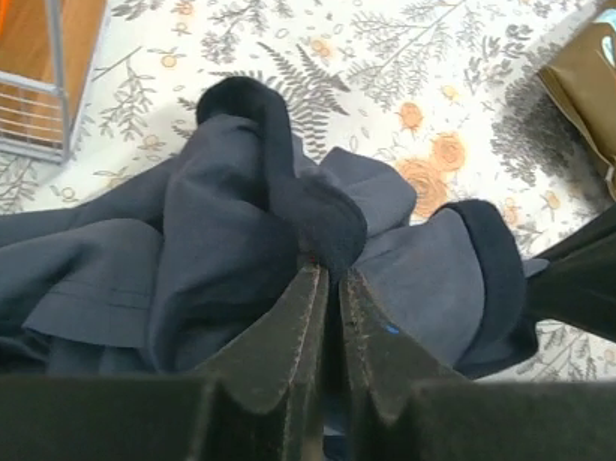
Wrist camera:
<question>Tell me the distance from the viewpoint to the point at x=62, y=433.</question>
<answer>33mm</answer>
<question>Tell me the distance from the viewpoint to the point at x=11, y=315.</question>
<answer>251mm</answer>
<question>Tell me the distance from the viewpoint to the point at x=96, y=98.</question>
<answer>347mm</answer>
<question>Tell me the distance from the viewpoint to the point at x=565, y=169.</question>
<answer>467mm</answer>
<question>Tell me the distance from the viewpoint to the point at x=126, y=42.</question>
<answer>362mm</answer>
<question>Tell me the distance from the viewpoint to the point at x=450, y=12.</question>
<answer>467mm</answer>
